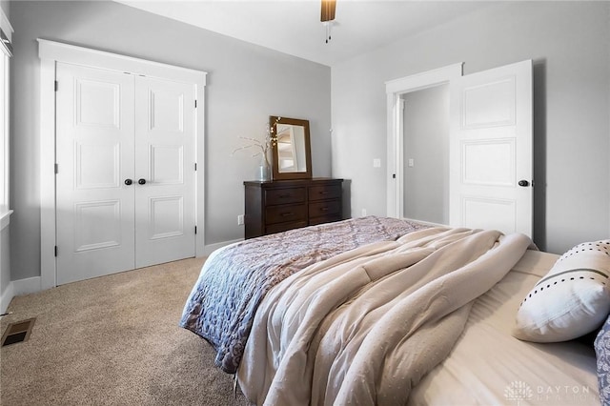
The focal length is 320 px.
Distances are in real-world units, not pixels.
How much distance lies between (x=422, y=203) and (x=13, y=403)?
5285 mm

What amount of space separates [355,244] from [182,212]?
2444 mm

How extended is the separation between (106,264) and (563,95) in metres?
4.47

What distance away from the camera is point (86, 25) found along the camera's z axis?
2.89 m

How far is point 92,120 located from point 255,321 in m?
2.78

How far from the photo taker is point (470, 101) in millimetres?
3234

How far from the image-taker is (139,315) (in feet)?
7.43

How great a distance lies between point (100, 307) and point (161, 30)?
273cm

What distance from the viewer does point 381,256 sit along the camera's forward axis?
1388 millimetres

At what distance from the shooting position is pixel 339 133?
4.80 m

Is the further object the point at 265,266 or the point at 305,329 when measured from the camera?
the point at 265,266

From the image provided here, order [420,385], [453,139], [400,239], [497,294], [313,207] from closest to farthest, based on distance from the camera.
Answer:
1. [420,385]
2. [497,294]
3. [400,239]
4. [453,139]
5. [313,207]

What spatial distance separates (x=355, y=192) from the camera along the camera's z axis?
4.64m

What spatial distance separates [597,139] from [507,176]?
0.68 m

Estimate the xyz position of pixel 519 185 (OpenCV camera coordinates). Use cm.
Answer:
(197, -16, 291)

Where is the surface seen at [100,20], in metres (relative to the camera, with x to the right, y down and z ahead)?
(-1.90, -1.70, 2.96)

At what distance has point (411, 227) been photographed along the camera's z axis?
2223 millimetres

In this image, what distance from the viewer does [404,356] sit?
0.79 metres

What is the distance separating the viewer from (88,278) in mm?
2988

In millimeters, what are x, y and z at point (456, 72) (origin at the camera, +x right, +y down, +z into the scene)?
(1621, -1396, 3414)

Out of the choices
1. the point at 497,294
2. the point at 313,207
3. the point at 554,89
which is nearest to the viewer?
the point at 497,294

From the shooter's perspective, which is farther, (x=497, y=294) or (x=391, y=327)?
(x=497, y=294)

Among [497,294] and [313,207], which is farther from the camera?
[313,207]
